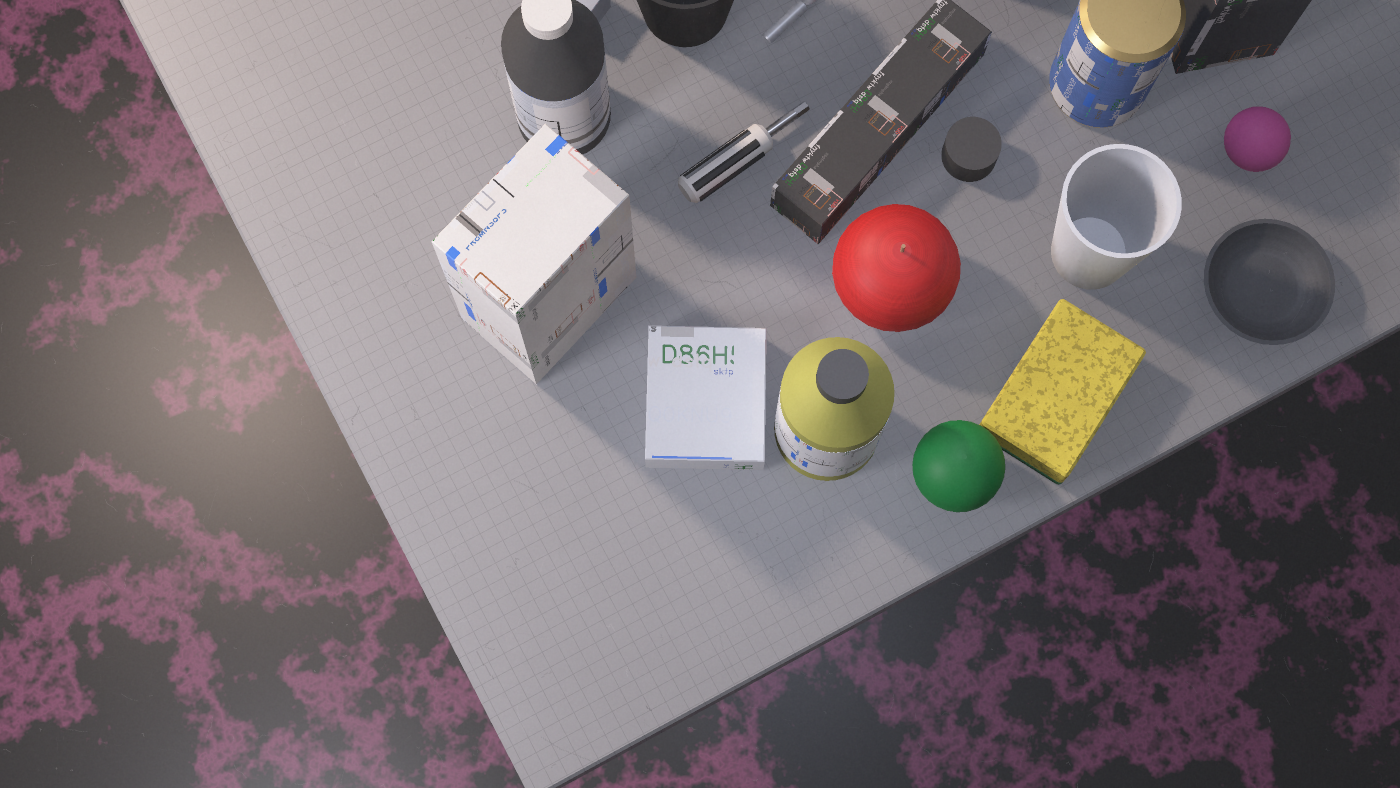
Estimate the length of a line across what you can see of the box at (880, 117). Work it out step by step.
Real size ≈ 18.1 cm
Edges: (790, 221), (970, 15)
Size in pixels = √((970 − 790)² + (221 − 15)²) = 274 px
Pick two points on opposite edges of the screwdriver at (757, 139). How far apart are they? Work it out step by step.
Real size ≈ 10.4 cm
Edges: (682, 193), (807, 104)
Size in pixels = √((807 − 682)² + (193 − 104)²) = 153 px
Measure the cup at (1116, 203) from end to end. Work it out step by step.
Real size ≈ 9.7 cm
Edges: (1051, 255), (1166, 165)
Size in pixels = √((1166 − 1051)² + (255 − 165)²) = 146 px
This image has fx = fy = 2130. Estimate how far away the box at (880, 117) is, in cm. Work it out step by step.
Depth = focal length × real size ÷ size in pixels = 2130 × 18.1 ÷ 274 = 140.7 cm
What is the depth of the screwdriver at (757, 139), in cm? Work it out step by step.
Depth = focal length × real size ÷ size in pixels = 2130 × 10.4 ÷ 153 = 144.8 cm
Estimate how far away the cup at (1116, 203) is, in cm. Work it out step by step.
Depth = focal length × real size ÷ size in pixels = 2130 × 9.7 ÷ 146 = 141.5 cm
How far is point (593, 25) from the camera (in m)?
1.30
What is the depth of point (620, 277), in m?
1.36
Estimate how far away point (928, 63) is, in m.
1.39
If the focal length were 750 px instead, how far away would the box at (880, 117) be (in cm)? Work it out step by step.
Depth = focal length × real size ÷ size in pixels = 750 × 18.1 ÷ 274 = 49.5 cm
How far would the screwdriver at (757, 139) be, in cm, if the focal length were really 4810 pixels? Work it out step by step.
Depth = focal length × real size ÷ size in pixels = 4810 × 10.4 ÷ 153 = 327.0 cm
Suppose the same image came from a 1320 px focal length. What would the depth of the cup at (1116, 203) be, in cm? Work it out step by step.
Depth = focal length × real size ÷ size in pixels = 1320 × 9.7 ÷ 146 = 87.7 cm
